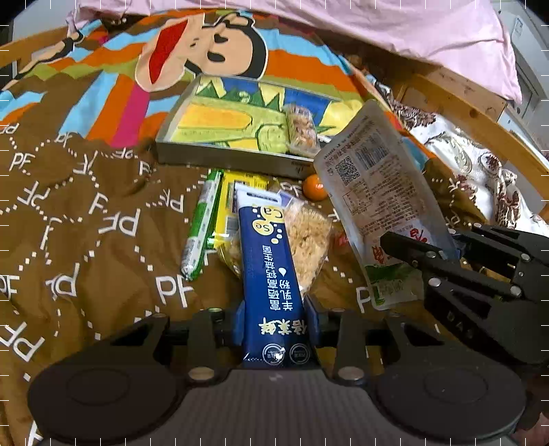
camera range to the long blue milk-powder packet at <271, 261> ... 15.8 cm
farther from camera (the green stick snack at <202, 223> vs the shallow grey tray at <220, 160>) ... the shallow grey tray
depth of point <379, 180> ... 17.9 cm
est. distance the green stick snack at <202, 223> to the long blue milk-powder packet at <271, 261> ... 9.2 cm
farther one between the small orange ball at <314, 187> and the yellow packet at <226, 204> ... the small orange ball
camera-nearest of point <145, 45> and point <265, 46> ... point <145, 45>
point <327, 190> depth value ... 23.1 cm
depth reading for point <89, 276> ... 13.4 cm
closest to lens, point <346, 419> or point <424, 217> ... point <346, 419>
